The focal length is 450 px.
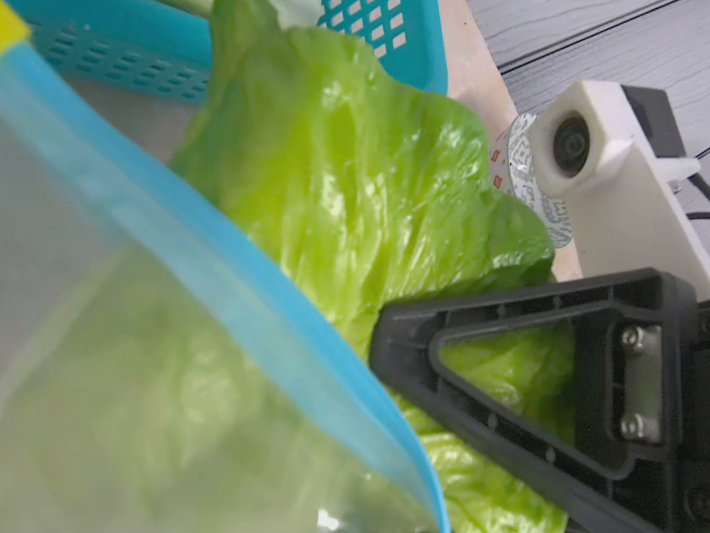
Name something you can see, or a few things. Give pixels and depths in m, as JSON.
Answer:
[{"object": "leaves", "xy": [363, 189], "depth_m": 0.099}]

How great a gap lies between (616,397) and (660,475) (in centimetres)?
1.9

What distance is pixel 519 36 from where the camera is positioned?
1.585 feet

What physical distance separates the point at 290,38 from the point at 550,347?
0.317 ft

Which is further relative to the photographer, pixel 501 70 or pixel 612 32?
pixel 501 70

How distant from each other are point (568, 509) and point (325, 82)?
10.5 cm

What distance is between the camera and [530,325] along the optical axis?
11.0 centimetres

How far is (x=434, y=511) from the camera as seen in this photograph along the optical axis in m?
0.086

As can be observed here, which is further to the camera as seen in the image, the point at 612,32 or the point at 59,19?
the point at 612,32

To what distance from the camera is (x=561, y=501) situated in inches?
3.96

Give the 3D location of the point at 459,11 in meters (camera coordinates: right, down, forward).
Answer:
(0.103, -0.227, 0.431)

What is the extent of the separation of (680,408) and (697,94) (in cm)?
49.1

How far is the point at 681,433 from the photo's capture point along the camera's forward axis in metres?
0.094

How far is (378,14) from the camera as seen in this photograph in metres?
0.245

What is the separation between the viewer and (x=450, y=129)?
0.355ft

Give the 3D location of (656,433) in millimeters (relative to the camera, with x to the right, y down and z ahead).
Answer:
(70, 36, 94)

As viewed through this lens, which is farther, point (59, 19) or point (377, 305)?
point (59, 19)

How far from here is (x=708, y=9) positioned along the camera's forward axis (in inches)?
15.51
